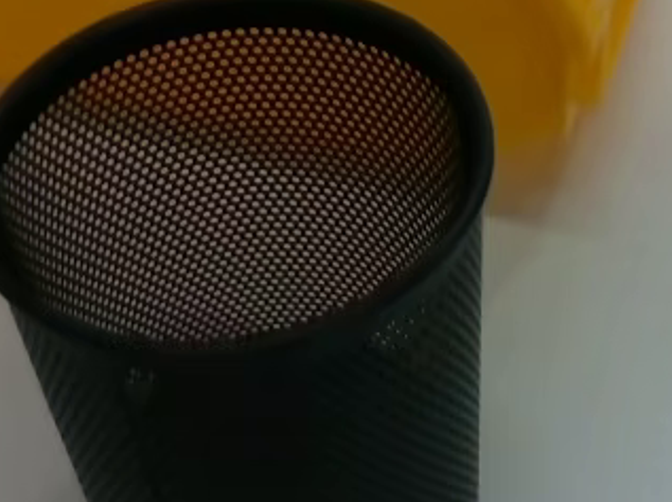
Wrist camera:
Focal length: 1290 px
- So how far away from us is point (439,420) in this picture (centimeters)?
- 21.8 cm
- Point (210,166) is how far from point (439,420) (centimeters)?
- 7.1 cm
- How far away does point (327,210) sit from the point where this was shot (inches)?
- 10.2 in
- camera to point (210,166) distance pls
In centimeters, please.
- 25.2 cm
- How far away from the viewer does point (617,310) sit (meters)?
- 0.306 m
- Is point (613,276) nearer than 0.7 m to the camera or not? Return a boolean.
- True
